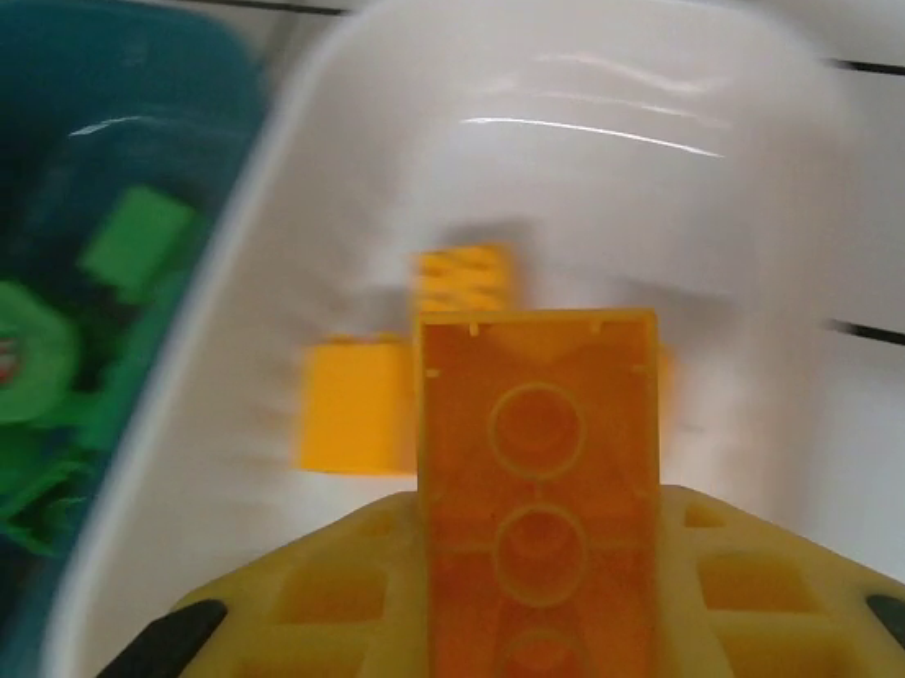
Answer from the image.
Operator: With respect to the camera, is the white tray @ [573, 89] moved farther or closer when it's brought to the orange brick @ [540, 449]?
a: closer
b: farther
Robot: a
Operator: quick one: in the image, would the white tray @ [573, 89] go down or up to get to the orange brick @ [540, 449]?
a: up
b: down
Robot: b
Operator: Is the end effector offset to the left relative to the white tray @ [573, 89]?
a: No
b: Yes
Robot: b
